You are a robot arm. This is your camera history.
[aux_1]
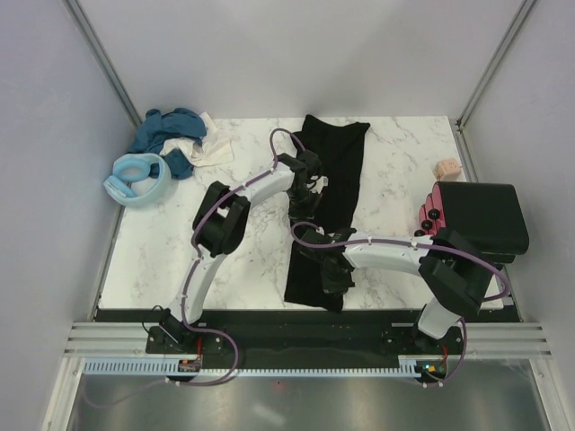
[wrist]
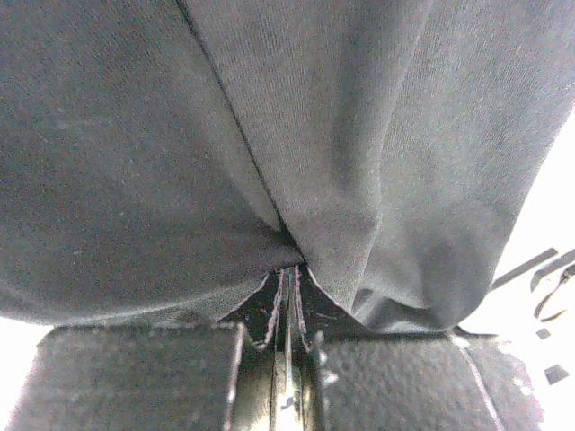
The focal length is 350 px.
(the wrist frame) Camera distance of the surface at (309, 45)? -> 3.2 inches
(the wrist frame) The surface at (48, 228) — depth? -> 3.7 inches
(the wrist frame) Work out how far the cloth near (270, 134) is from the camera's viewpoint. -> 3.8 inches
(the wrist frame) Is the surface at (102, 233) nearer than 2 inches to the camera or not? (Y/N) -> N
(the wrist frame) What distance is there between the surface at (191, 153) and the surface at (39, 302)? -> 2.6 inches
